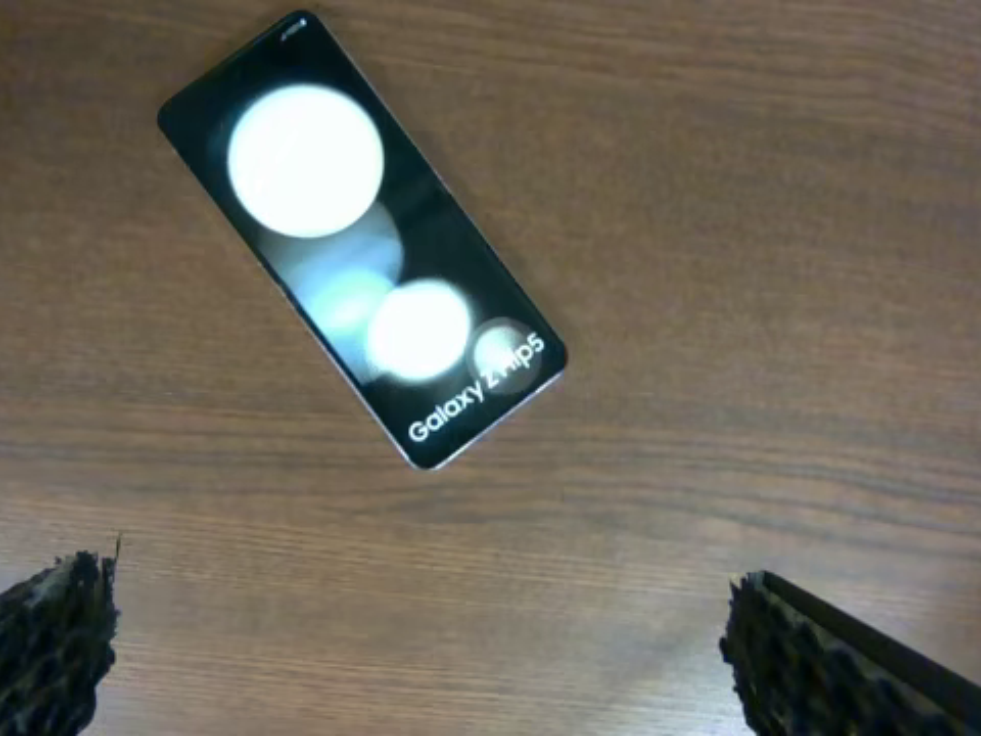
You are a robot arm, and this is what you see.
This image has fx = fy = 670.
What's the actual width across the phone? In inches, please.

In reality, the phone is 2.8 in wide.

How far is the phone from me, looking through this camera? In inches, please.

Along the camera's viewing axis, the phone is 9.5 in out.

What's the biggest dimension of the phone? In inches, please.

The physical length of the phone comes to roughly 6.5 in.

